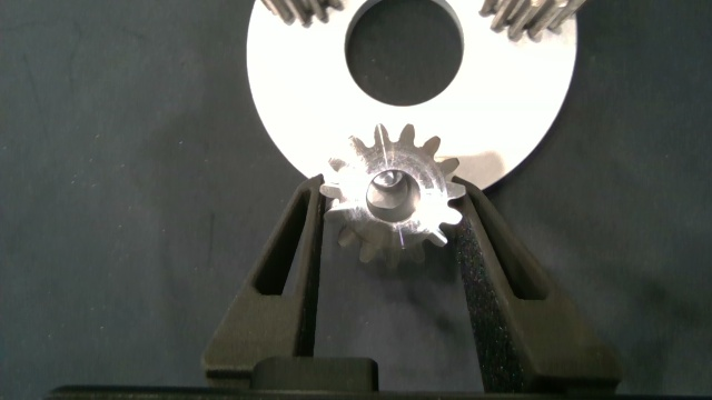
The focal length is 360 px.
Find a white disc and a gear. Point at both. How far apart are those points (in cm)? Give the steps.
White disc: at (491, 116), depth: about 15.7 cm
Gear: at (392, 192), depth: about 10.7 cm
Difference across the image: about 5.9 cm
Depth difference = 15.7 - 10.7 = 5.0 cm
Total distance = sqrt(difference across the image^2 + depth difference^2) = sqrt(5.9^2 + 5.0^2) = 7.7 cm
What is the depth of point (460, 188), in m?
0.104
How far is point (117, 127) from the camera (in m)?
0.178
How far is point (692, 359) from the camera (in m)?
0.155
